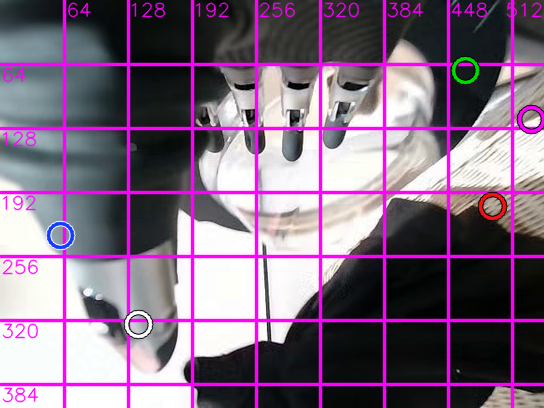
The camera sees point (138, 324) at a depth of 86 mm.
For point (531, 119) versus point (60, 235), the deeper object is point (531, 119).
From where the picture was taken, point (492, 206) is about 276 mm away.
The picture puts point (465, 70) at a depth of 273 mm.
